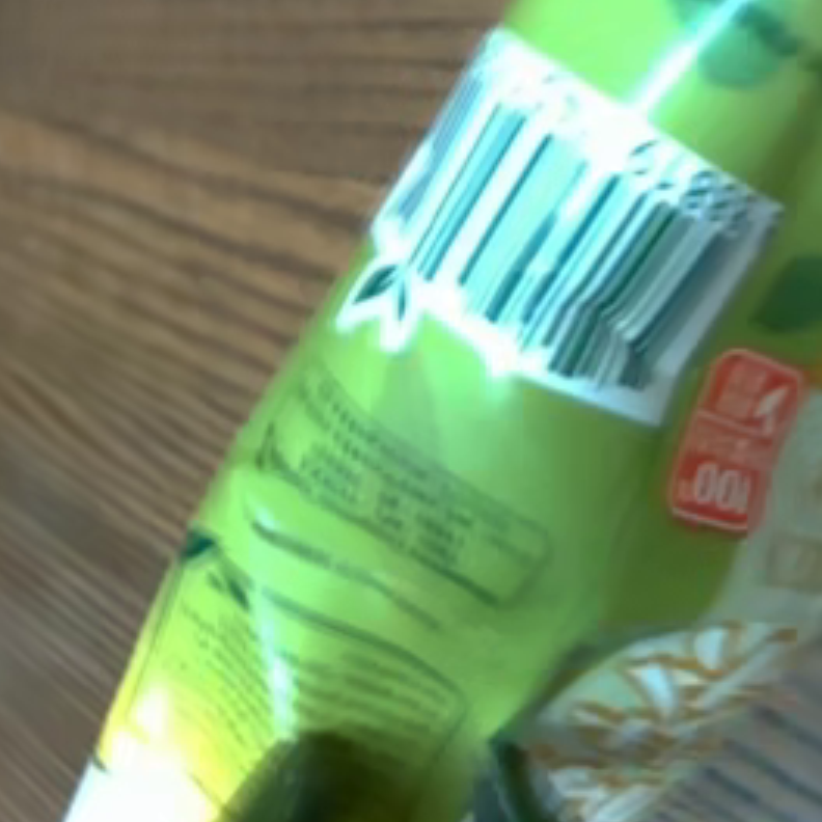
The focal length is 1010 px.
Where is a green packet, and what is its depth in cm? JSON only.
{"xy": [748, 256], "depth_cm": 7.6}
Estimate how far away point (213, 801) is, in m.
0.09
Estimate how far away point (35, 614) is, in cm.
20.6
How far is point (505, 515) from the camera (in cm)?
8.1
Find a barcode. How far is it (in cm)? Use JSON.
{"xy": [568, 235], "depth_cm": 7.5}
